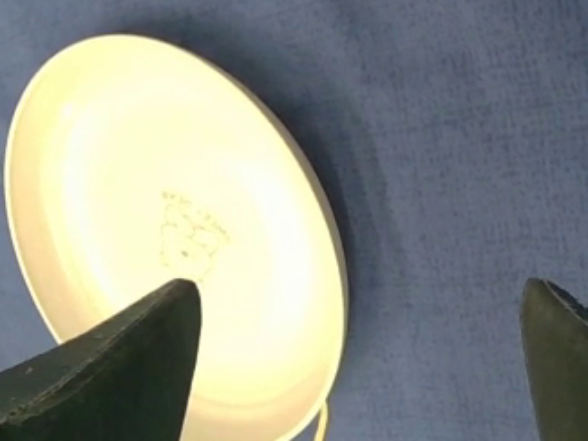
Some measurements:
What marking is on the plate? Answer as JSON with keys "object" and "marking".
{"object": "plate", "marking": "faint line drawing"}
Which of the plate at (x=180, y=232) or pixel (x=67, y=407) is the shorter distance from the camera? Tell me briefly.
Pixel (x=67, y=407) is the nearer one.
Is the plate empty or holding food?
The plate is empty.
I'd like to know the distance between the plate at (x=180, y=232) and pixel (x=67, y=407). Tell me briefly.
Around 259 millimeters, point to point.
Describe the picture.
A cream-coloured plate with a faint drawing in its middle lies on a dark blue fabric surface, with two dark gripper fingers at the bottom left and right and a bit of thin yellow cord by the plate's lower edge.
